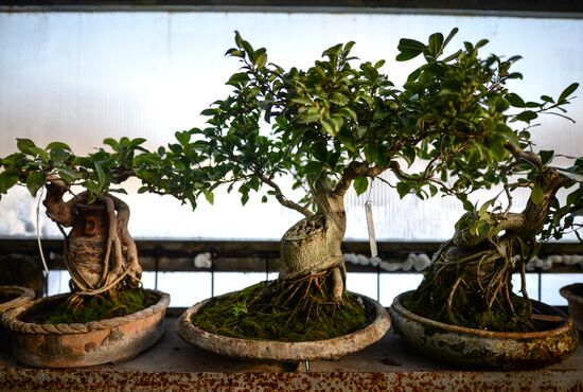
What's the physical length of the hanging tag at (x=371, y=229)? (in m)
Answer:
0.105 meters
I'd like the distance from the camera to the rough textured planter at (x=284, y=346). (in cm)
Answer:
78.0 centimeters
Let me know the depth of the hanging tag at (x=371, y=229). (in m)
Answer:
0.947 meters
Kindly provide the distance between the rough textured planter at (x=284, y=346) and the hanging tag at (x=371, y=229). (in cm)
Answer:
28.9 centimeters
